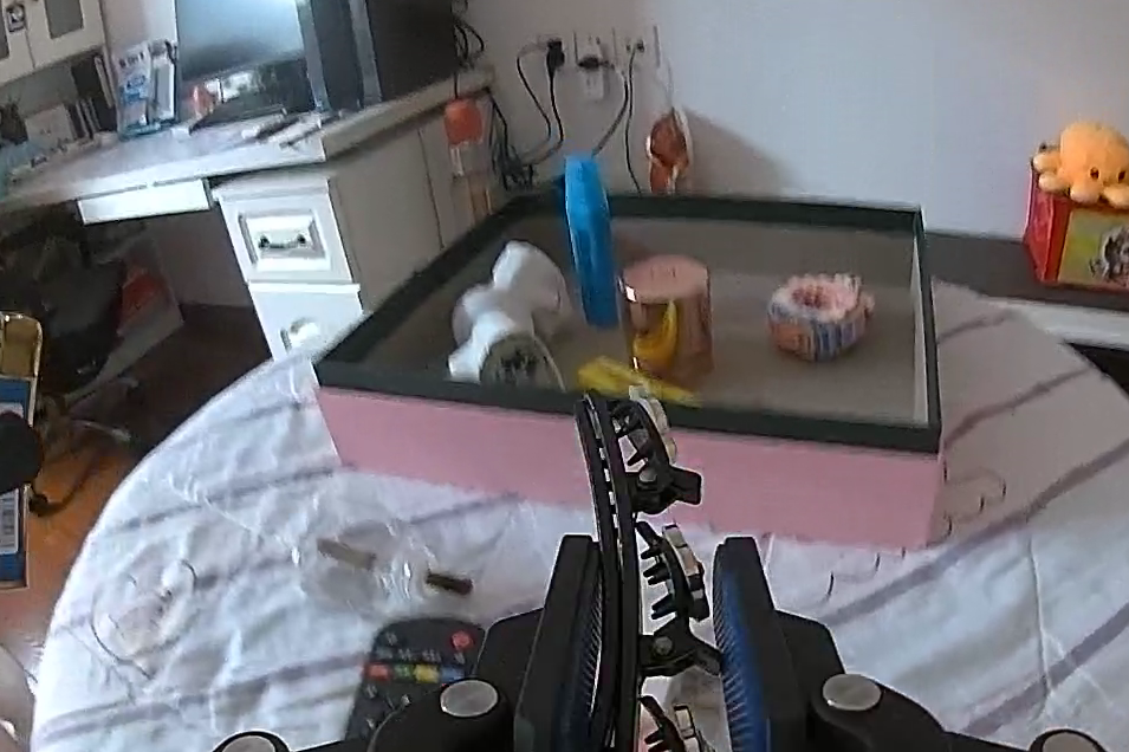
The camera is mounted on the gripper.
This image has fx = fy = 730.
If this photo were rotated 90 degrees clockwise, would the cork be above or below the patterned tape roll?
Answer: above
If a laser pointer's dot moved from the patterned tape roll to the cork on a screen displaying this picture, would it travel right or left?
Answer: left
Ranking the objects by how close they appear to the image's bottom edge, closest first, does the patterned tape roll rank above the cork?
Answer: no
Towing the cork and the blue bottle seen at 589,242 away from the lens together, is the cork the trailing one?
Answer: yes
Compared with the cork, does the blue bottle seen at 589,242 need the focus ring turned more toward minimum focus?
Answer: no
